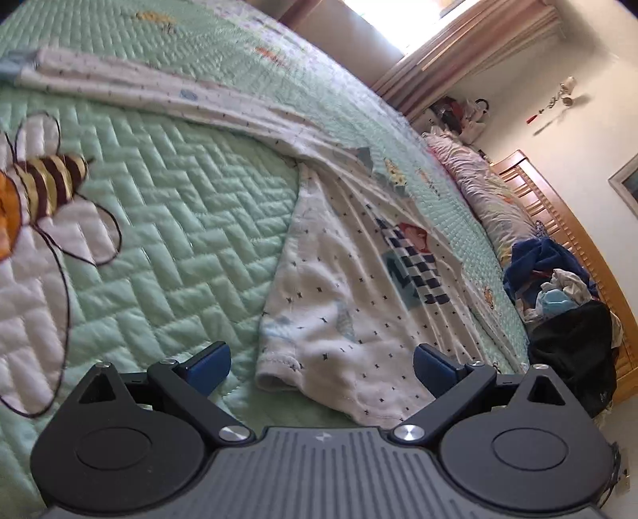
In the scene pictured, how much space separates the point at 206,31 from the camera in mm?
394

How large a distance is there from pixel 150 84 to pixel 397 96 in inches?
95.49

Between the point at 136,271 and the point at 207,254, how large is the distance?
0.156 feet

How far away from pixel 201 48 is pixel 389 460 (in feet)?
1.734

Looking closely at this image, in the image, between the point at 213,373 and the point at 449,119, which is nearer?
the point at 213,373

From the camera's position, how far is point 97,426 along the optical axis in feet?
0.163

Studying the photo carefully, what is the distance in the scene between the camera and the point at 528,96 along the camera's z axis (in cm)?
174.2

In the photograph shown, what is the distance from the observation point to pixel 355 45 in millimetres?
1822

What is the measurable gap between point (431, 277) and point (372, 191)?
14.5 centimetres

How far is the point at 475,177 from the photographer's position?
51.86 inches

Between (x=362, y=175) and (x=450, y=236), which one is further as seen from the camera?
(x=450, y=236)

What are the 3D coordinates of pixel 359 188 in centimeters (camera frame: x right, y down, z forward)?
(5.0, -12.1, 39.8)

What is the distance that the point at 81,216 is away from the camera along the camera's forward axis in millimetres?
122

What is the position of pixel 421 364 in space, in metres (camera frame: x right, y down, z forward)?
(0.046, 0.041, 0.131)

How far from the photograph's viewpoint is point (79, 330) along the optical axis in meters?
0.097

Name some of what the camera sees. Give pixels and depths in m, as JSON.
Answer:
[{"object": "shirt", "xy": [343, 319], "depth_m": 0.224}]

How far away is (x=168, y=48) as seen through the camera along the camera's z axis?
0.910ft

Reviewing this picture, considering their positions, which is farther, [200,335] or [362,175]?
[362,175]
